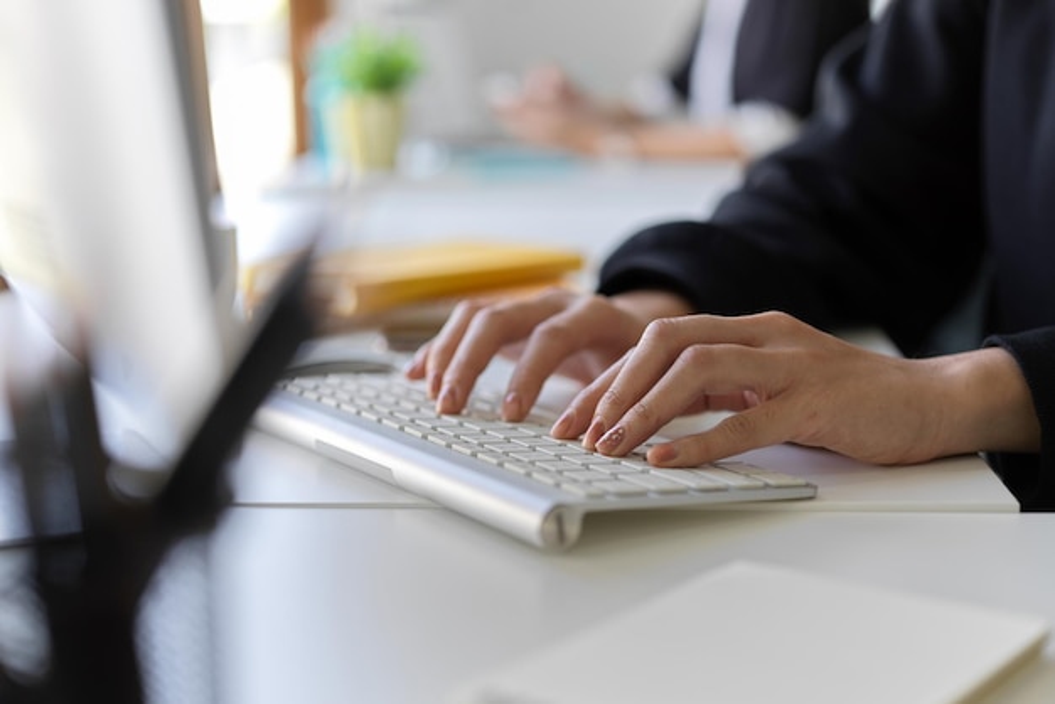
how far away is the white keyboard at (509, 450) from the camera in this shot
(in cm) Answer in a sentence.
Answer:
The white keyboard at (509, 450) appears at a camera distance of 91.7 cm.
